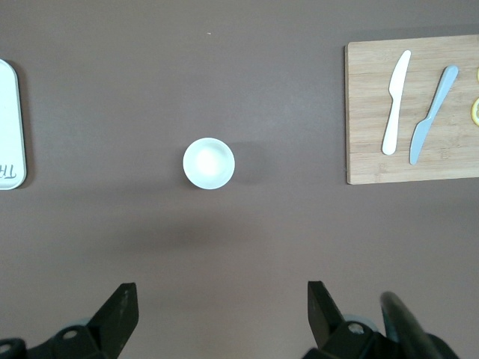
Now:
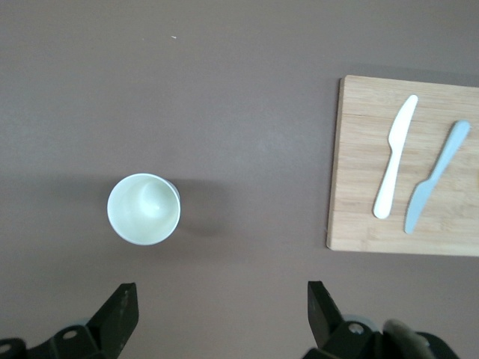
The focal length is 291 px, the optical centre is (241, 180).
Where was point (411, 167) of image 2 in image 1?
[410, 111]
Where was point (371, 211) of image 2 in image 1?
[380, 150]
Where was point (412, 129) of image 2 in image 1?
[408, 78]
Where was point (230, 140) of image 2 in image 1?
[262, 108]
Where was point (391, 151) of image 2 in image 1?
[392, 99]
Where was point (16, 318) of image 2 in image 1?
[123, 258]
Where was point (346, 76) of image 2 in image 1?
[349, 43]
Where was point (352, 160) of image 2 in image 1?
[360, 111]
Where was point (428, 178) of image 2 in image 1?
[426, 117]
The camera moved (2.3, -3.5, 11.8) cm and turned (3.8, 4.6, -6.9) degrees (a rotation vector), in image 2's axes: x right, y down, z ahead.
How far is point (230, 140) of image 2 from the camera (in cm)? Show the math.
Match in image 1: (262, 108)
Lens distortion: small
Corrected for the turn = (262, 108) rotated by (-3.8, -4.6, 6.9) degrees = (246, 130)
Parallax in x = 246 − 230 = 16 px
Pixels from centre = 246 − 241 = 5 px
Depth = (focal length × move right − pixels from centre × move ahead) / parallax = (291 × 2.3 − 5 × 11.8) / 16 = (669.3 − 59) / 16 = 610.3 / 16 = 38.1 cm
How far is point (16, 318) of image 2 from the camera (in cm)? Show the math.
Match in image 1: (123, 258)
Lens distortion: small
Corrected for the turn = (123, 258) rotated by (-3.8, -4.6, 6.9) degrees = (82, 265)
Parallax in x = 82 − 16 = 66 px
Pixels from centre = 82 − 241 = -159 px
Depth = (focal length × move right − pixels from centre × move ahead) / parallax = (291 × 2.3 − (-159) × 11.8) / 66 = (669.3 − (-1876.2)) / 66 = 2545.5 / 66 = 38.6 cm
